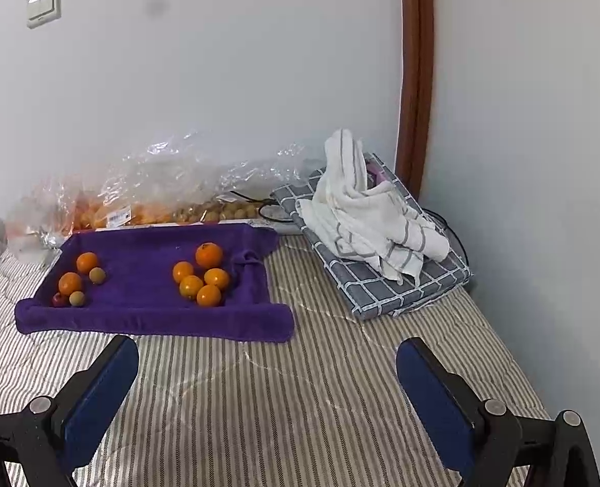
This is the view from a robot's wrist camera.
Find the depth of the spot at pixel (260, 77).
57.0 cm

how far away is the spot at pixel (419, 11) from the camera in this shot
50.9 cm

Looking at this photo, what's the depth of the spot at pixel (364, 34)?
55.9 cm

camera to the spot at pixel (443, 356) distance pls
35.1 cm

how far away is the spot at pixel (488, 317) from the spot at pixel (364, 34)
61.3 cm

Which object, the spot at pixel (488, 317) or the spot at pixel (362, 478), has more distance to the camera?
the spot at pixel (488, 317)

